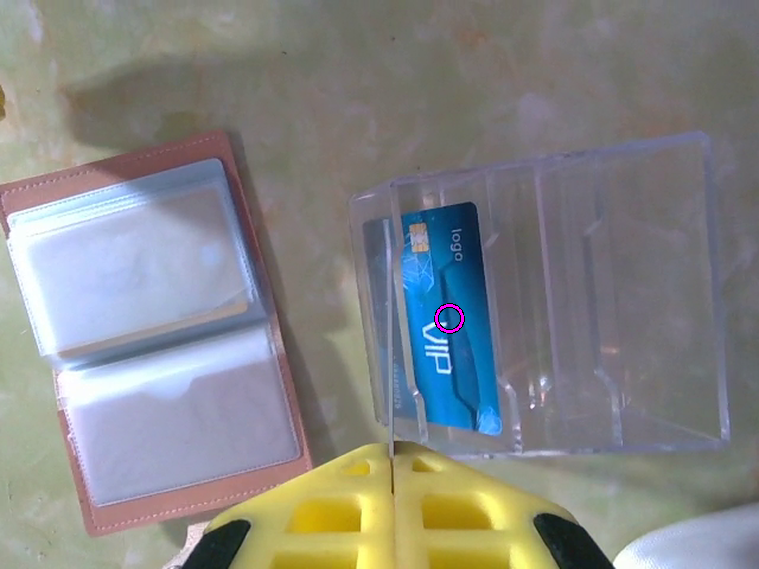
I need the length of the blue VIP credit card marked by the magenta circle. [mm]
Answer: Roughly 86 millimetres.
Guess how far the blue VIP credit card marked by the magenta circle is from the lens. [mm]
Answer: Roughly 175 millimetres.
